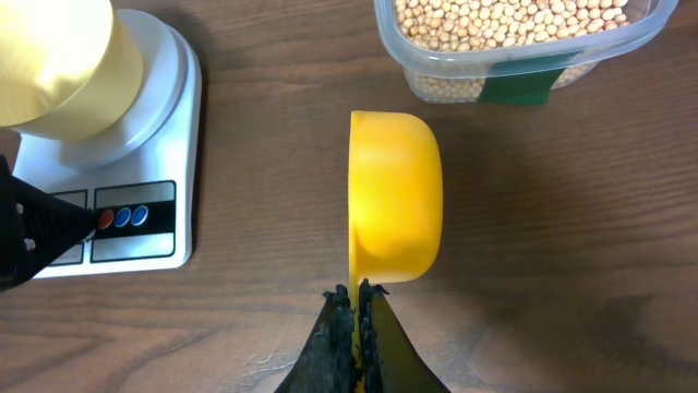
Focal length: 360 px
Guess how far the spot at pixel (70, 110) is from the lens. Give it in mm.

222 millimetres

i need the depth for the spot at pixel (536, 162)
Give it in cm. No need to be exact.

24 centimetres

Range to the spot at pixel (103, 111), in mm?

243 millimetres

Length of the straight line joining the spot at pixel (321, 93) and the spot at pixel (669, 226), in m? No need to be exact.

0.25 metres

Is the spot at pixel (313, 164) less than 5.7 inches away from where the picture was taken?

no

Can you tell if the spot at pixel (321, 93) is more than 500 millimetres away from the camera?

no

